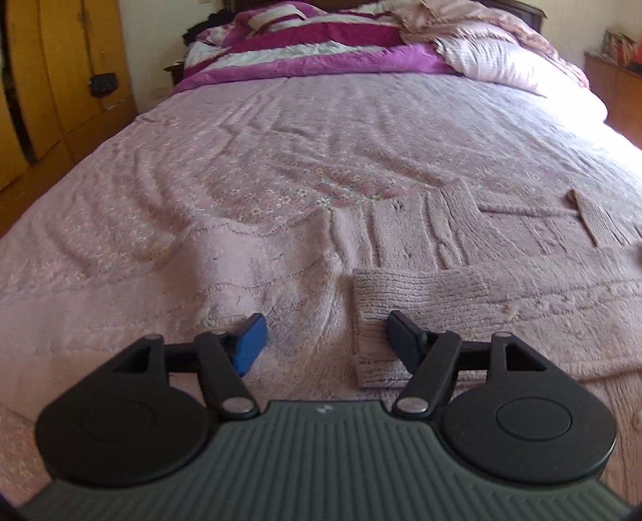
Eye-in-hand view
What's the distance to the point at <180, 104> from the camera position, in cm? Digits only. 74.6
What's the as-the-crow-flies distance from the point at <501, 63> to the point at <454, 193>, in cm? Digits only. 99.8
Can you tell me which is farther away, the point at <242, 309> or the point at <454, 193>? point at <454, 193>
I want to know how far the point at <557, 212> is from the camera. (Unit: cm) Digits only. 22.6
Determine the distance from the point at <557, 212> to the point at <180, 104>. (Unit: cm) Digits only. 92.8
